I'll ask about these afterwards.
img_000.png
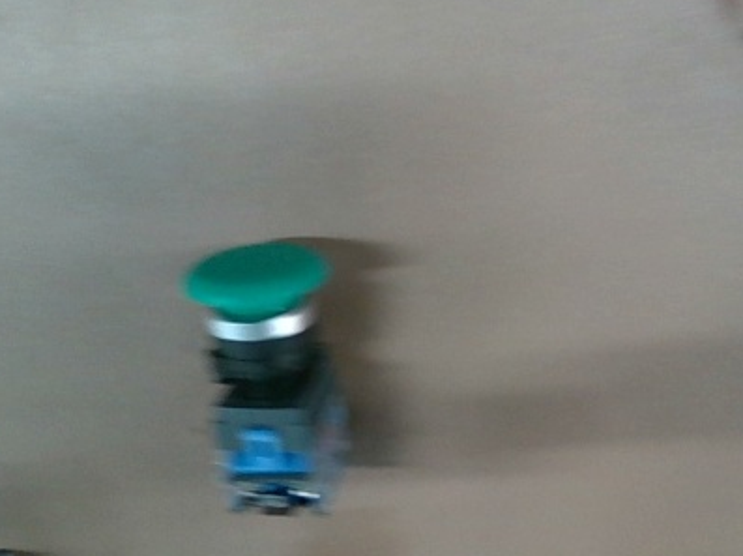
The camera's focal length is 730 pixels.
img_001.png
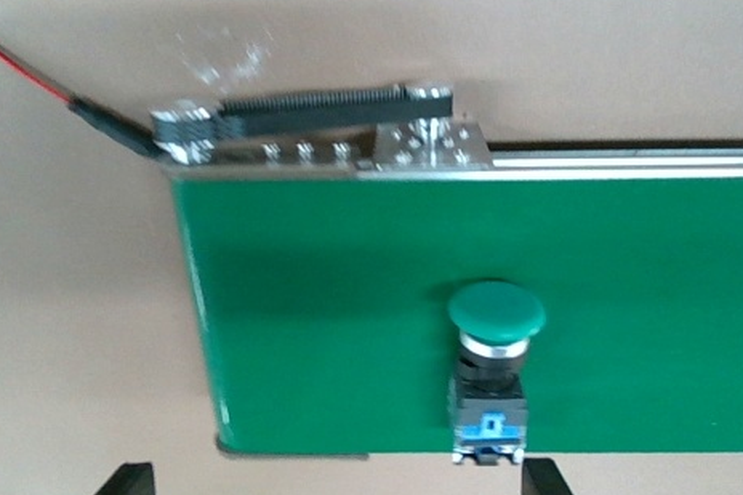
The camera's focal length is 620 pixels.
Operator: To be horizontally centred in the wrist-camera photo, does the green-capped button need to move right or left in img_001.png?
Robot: left
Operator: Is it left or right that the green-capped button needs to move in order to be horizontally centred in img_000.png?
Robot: right
